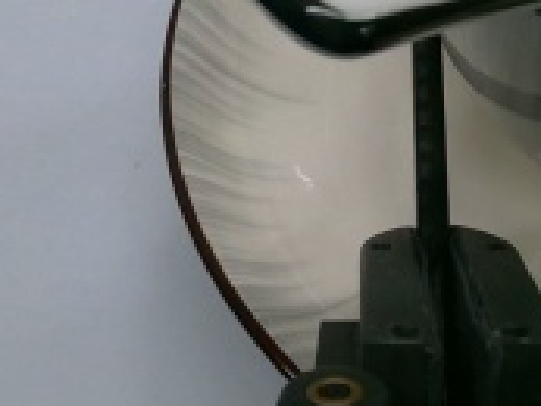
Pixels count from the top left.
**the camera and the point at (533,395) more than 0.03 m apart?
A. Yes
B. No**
A

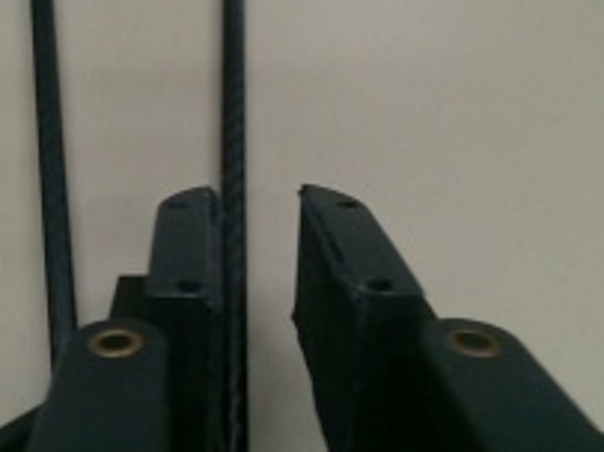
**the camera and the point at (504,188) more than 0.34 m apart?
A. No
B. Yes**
A

